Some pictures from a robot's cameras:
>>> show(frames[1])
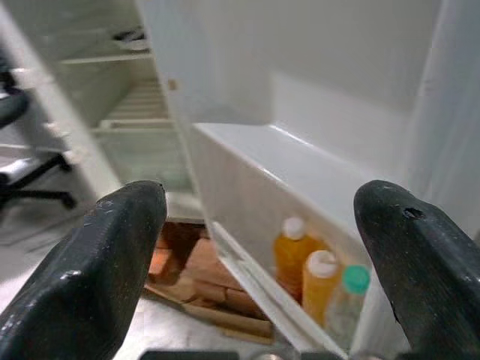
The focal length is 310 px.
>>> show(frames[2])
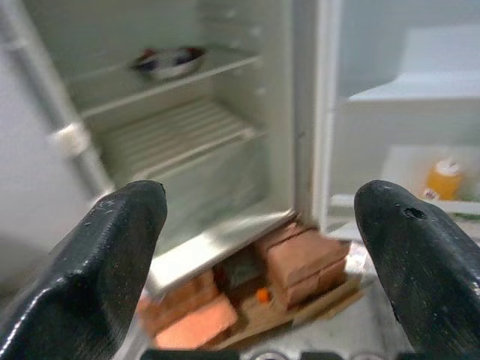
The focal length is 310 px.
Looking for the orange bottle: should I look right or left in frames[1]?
Right.
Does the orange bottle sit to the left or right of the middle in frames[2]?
Right.
